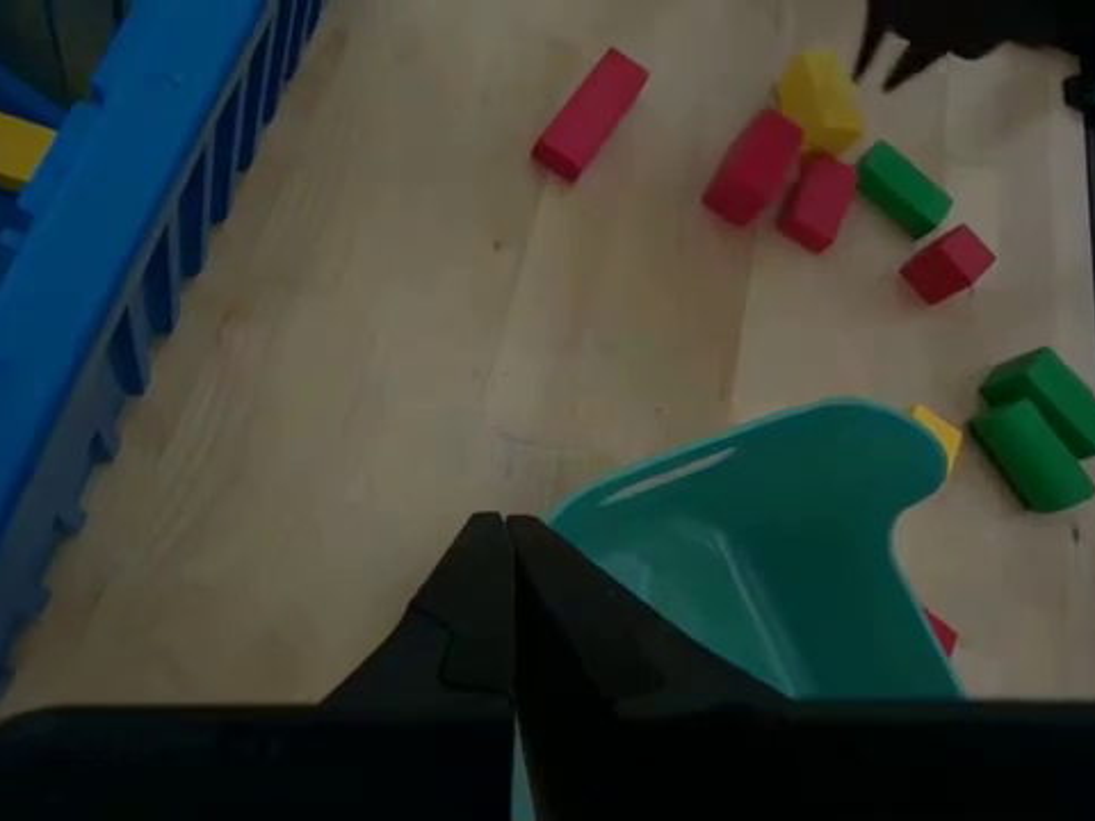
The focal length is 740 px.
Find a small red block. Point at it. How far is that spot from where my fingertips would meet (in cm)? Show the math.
Where the fingertips would meet: pixel (509, 547), depth ≈ 11.0 cm
Small red block: pixel (950, 263), depth ≈ 42.6 cm
Ahead = object depth - fingertip depth = 42.6 - 11.0 = 31.6 cm
Right of the fingertips ≈ 28.7 cm
Down from the fingertips ≈ -10.9 cm
Distance = √(ahead² + right² + down²) = √(31.6² + 28.7² + (-10.9)²) = 44.1 cm
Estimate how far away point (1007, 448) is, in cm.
40.7
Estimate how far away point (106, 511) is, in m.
0.30
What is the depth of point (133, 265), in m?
0.14
